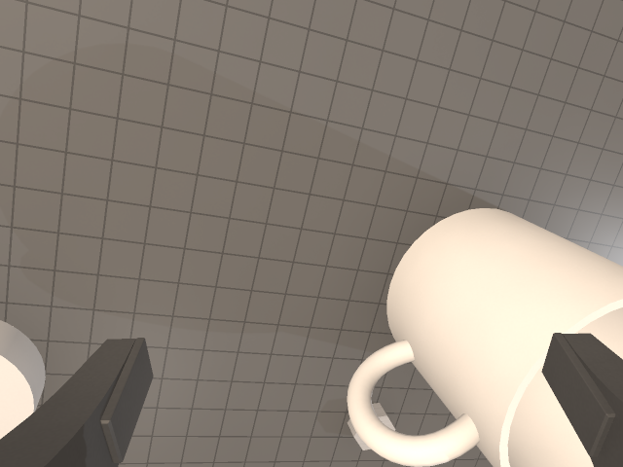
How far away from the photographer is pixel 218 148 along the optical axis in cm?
18.9

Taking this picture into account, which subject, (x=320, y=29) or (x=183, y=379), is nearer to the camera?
(x=320, y=29)

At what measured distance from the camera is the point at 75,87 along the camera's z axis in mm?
169

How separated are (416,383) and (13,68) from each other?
22.1 cm

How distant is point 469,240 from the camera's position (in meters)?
0.20

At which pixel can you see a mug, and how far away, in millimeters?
[489,339], 165 millimeters

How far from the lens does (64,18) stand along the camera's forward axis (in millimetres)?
162

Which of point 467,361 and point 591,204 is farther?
point 591,204

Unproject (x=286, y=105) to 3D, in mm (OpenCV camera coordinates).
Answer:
(-9, -49, 190)

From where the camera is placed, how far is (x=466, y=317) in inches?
6.99

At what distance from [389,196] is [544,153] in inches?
3.04

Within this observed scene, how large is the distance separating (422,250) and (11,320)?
6.61 inches

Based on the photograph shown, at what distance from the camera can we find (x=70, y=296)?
19.3 centimetres

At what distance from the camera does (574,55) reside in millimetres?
215

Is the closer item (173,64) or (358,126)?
(173,64)

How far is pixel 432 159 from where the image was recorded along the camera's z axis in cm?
21.4

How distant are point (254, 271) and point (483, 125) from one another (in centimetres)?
11.7

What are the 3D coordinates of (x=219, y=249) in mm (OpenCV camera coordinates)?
(-38, 7, 202)
